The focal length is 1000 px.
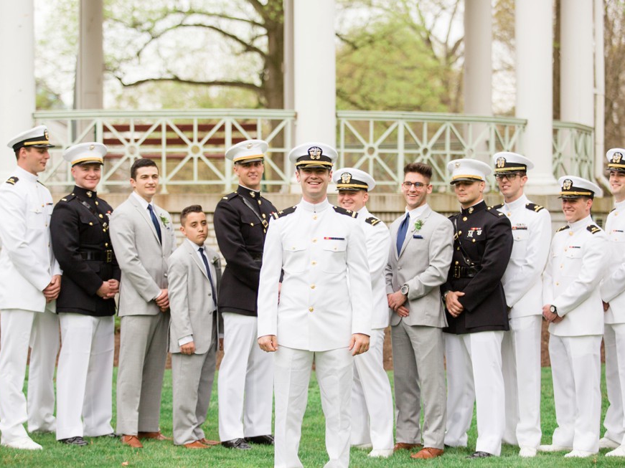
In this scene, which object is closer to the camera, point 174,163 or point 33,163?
point 33,163

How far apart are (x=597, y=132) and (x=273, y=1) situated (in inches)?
316

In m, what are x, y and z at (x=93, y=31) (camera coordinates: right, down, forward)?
(-4.23, -3.92, 19.38)

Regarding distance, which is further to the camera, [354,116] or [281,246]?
[354,116]

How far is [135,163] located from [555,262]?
12.1 feet

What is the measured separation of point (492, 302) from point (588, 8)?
449 inches

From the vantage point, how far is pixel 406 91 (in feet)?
109

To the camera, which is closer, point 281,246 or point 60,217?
point 281,246

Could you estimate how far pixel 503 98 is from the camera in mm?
37137

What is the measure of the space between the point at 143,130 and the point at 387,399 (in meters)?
13.9

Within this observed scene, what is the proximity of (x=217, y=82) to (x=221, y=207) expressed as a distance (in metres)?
16.0

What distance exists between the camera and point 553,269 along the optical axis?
832 centimetres

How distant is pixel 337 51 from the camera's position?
34.7 meters

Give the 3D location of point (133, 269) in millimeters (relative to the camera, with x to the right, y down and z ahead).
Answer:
(-1497, 293, 8354)

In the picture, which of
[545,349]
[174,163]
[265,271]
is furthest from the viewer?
[174,163]

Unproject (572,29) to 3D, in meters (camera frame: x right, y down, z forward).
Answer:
(4.64, -3.66, 17.74)

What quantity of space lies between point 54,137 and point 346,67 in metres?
19.8

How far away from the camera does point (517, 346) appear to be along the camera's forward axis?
8.21m

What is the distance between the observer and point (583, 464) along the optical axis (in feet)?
24.4

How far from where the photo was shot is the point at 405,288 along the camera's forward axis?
8.16 meters

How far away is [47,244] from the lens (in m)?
8.46

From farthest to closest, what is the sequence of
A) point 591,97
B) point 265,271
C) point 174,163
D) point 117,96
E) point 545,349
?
point 117,96 → point 174,163 → point 591,97 → point 545,349 → point 265,271

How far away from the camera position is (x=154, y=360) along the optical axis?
8.69 m
